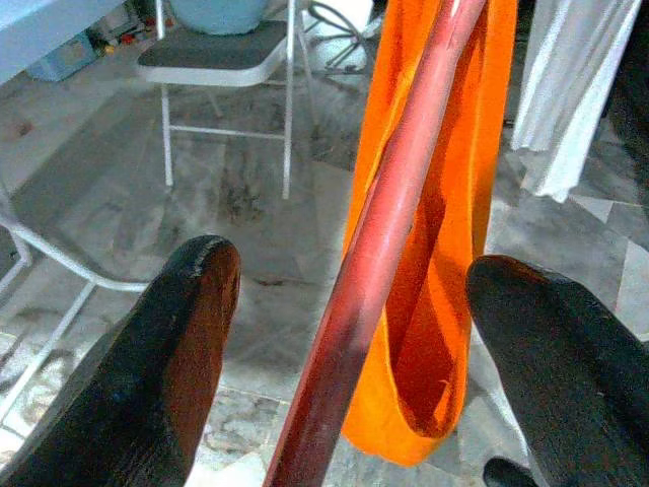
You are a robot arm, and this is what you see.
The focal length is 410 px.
camera range to the spot at <271, 358> (cm): 91.8
camera range to the spot at <40, 397> (cm): 87.4
camera range to the spot at <376, 183> (cm): 11.1
camera range to the spot at <281, 388> (cm): 87.7
camera range to the spot at <277, 295> (cm): 101.8
